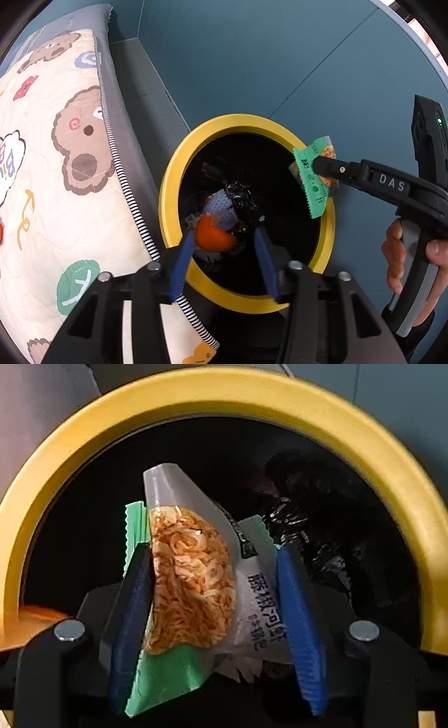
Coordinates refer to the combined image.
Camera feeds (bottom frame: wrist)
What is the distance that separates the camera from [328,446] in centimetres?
19.9

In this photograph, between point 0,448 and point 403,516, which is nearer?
point 403,516

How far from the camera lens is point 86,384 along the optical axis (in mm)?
509

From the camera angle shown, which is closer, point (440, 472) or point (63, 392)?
point (440, 472)

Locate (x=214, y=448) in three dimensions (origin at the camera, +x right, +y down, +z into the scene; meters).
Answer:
(-0.006, -0.061, 0.245)

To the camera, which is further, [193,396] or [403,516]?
[193,396]

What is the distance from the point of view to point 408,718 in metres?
0.06

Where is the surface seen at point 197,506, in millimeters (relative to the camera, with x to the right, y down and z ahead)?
(-9, -13, 130)

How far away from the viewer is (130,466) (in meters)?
0.25

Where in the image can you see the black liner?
(311,513)

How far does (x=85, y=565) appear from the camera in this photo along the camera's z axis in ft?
0.90

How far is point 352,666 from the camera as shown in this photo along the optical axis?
76mm

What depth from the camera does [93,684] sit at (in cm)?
7.1

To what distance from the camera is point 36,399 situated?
14.85 inches

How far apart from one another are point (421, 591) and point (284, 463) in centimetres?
11.5

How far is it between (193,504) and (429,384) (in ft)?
0.81

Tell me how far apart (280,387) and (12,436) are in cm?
28.4

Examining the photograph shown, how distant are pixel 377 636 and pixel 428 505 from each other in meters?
0.12
